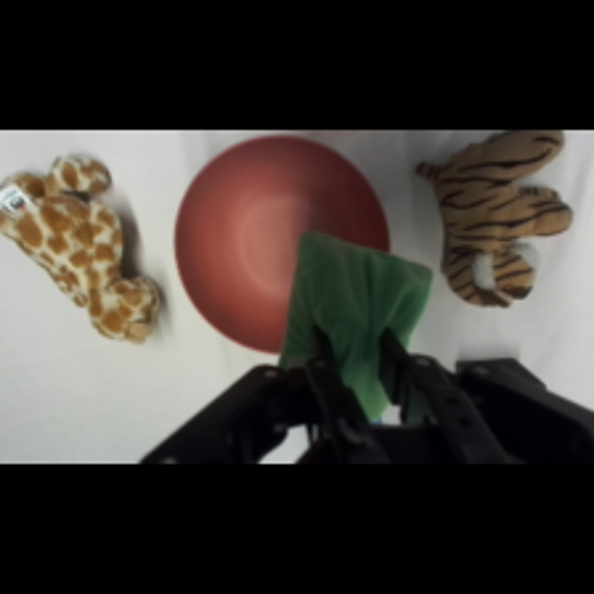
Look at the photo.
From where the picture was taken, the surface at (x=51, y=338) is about 384 mm away.
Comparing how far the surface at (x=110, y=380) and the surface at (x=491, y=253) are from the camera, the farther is the surface at (x=110, y=380).
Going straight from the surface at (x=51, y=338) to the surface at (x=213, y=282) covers 238 mm.
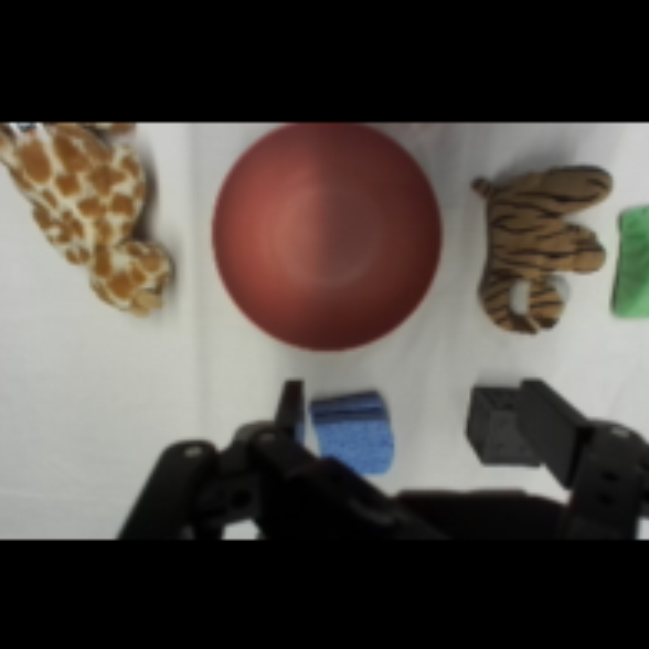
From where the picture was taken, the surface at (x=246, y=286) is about 345 mm away.
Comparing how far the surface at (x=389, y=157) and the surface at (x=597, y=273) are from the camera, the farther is the surface at (x=597, y=273).
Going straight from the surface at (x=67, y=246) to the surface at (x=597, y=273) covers 471 mm.
